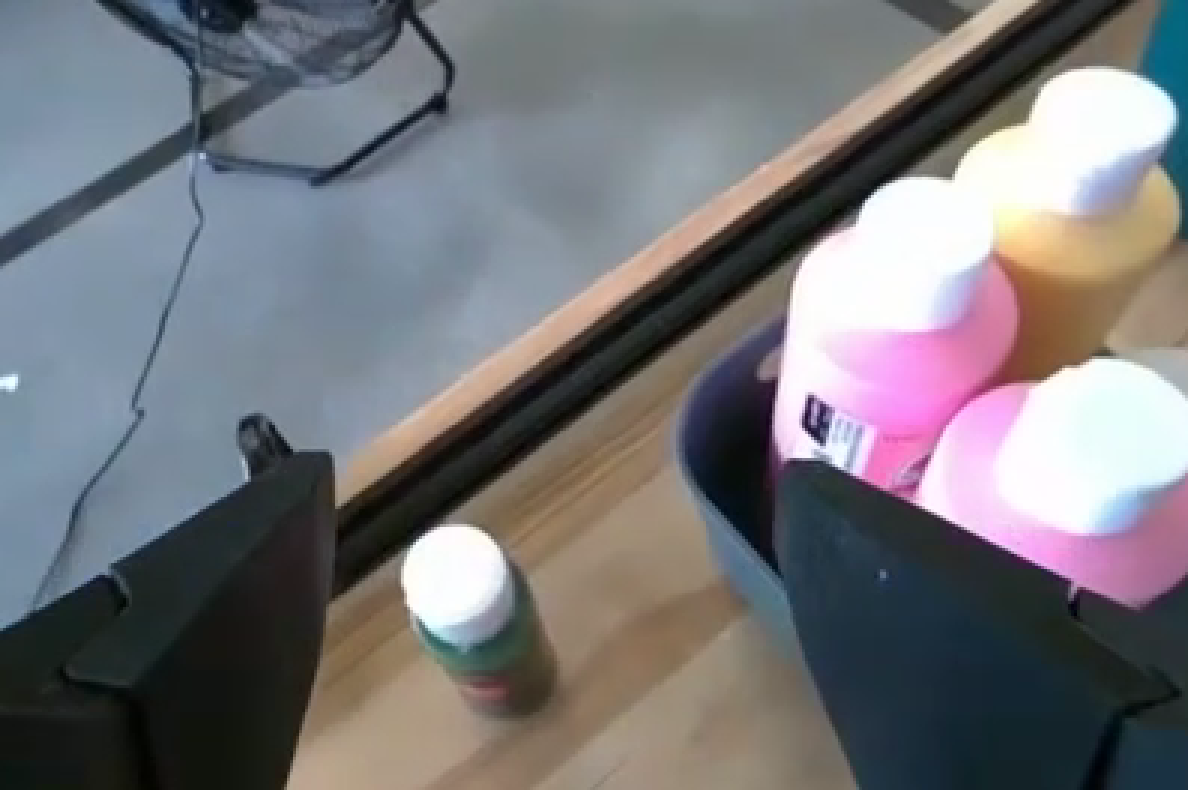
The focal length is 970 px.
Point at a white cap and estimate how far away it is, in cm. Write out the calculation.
Position in the image: (1102, 447)
Edges: (1059, 528), (1145, 367)
Size in pixels = √((1145 − 1059)² + (528 − 367)²) = 183 px
Actual size ≈ 3.3 cm
Distance = focal length × actual size / size in pixels = 970 × 3.3 / 183 = 17.5 cm
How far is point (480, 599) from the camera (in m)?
0.24
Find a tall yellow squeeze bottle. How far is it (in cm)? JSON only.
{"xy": [1069, 178], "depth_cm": 21.2}
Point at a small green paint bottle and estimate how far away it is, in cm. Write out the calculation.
Position in the image: (462, 585)
Edges: (422, 642), (534, 601)
Size in pixels = √((534 − 422)² + (642 − 601)²) = 119 px
Actual size ≈ 3.3 cm
Distance = focal length × actual size / size in pixels = 970 × 3.3 / 119 = 26.9 cm
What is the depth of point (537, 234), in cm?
154.8
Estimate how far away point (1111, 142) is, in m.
0.20
